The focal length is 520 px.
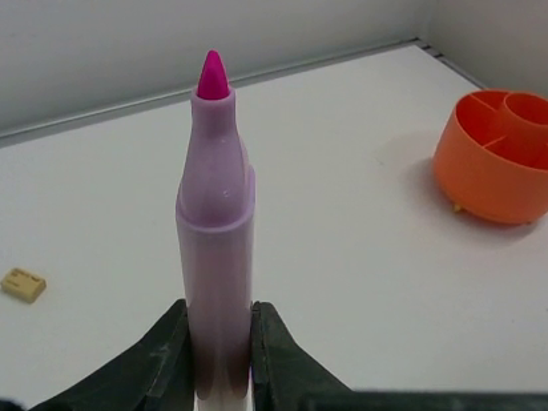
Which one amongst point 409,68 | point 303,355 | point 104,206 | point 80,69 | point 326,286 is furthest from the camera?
point 409,68

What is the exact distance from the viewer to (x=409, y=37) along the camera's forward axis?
98.9cm

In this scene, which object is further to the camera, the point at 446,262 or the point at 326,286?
the point at 446,262

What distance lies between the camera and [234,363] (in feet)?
0.406

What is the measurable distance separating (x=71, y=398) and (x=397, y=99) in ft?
2.470

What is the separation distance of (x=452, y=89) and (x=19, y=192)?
0.629 meters

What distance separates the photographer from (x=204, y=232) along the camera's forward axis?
9.4 centimetres

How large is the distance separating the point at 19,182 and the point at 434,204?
46.6 cm

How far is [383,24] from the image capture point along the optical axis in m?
0.930

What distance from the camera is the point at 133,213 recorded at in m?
0.539

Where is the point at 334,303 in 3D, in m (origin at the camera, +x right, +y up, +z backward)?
(0.057, -0.094, -0.492)

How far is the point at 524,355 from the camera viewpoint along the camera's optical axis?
480 mm

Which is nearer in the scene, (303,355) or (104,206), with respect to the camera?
(303,355)

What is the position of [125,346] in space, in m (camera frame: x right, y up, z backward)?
(-0.126, -0.119, -0.426)

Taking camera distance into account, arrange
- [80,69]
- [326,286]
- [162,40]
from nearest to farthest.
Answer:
[326,286]
[80,69]
[162,40]

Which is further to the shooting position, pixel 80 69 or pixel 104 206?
pixel 80 69

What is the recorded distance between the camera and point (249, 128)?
0.675 meters

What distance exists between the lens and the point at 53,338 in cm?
42.0

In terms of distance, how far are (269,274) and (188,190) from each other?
41.9 centimetres

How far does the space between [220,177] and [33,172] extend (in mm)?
538

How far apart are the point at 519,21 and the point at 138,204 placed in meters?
0.662

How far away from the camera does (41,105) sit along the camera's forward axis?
661 millimetres

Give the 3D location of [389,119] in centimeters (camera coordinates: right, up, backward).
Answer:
(15.6, 11.7, -73.6)
